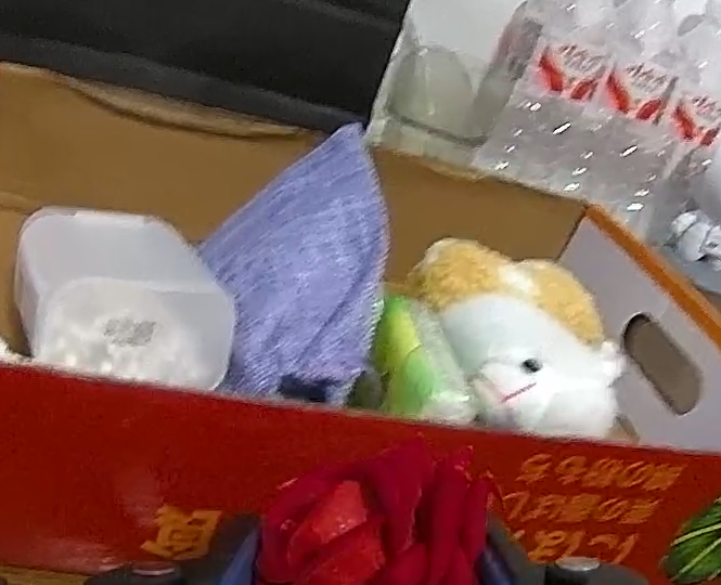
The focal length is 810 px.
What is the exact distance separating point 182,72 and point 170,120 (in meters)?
0.104

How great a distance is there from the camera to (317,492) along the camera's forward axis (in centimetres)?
13.1

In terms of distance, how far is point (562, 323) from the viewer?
1.126 feet

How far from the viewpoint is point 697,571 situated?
0.269m

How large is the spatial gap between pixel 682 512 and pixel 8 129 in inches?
12.91

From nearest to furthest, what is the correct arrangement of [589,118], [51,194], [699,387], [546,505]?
[546,505]
[699,387]
[51,194]
[589,118]

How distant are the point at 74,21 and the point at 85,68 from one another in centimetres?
3.0

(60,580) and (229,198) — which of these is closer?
(60,580)

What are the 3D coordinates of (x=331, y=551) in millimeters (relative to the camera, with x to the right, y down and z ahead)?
(-4, 39, 118)

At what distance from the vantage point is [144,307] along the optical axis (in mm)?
246

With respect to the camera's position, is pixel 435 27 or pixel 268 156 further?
pixel 435 27

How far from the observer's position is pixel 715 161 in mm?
629

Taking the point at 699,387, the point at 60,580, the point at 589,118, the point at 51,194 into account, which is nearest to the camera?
the point at 60,580

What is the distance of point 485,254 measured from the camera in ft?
1.132

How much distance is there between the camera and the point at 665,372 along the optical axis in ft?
1.195

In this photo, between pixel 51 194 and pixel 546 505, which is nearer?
pixel 546 505

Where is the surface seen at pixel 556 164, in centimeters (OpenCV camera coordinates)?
(15.1, -10.0, 61.0)

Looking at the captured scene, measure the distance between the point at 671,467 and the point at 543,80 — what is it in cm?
39.7

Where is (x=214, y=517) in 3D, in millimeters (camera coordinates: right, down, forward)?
(-37, 57, 198)

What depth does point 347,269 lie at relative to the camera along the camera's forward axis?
10.86 inches

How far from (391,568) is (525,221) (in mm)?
349

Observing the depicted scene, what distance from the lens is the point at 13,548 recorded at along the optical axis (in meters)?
0.192

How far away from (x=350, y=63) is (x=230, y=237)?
20.0cm
